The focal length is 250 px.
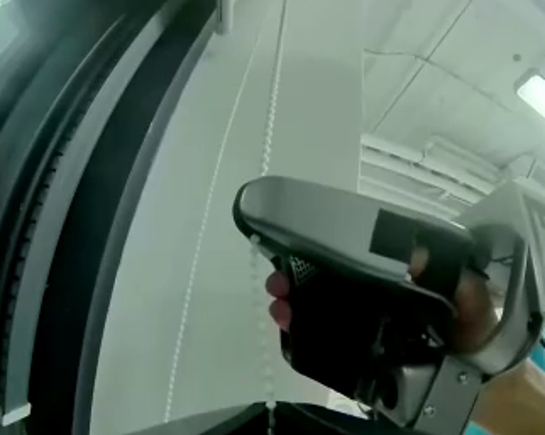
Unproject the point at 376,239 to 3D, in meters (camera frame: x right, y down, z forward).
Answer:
(0.039, 0.007, 0.092)

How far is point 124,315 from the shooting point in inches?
8.15

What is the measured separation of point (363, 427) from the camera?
6.3 centimetres

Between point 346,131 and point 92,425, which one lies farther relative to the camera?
point 346,131

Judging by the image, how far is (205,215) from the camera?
0.832ft

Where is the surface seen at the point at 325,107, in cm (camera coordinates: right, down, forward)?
(6.7, -14.4, 32.9)

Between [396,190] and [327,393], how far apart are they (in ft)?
7.860

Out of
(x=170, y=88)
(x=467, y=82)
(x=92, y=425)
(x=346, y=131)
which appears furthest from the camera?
(x=467, y=82)

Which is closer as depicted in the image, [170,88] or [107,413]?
[107,413]

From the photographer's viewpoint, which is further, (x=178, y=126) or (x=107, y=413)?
(x=178, y=126)

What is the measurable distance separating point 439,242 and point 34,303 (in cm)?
26.7

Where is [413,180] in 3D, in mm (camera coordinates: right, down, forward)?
(1219, -365, 2111)

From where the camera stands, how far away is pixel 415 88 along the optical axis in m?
1.708

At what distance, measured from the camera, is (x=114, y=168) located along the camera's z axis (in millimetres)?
222

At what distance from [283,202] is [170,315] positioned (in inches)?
6.98

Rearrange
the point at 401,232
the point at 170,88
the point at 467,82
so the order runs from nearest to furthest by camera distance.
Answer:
the point at 401,232, the point at 170,88, the point at 467,82

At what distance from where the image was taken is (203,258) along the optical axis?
23.8 cm

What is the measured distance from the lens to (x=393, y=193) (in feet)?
7.474

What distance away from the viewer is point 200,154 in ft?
0.917

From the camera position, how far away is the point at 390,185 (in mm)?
2259

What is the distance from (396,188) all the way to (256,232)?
8.107ft

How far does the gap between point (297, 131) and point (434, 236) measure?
0.243 m

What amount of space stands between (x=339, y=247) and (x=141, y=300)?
0.665 feet
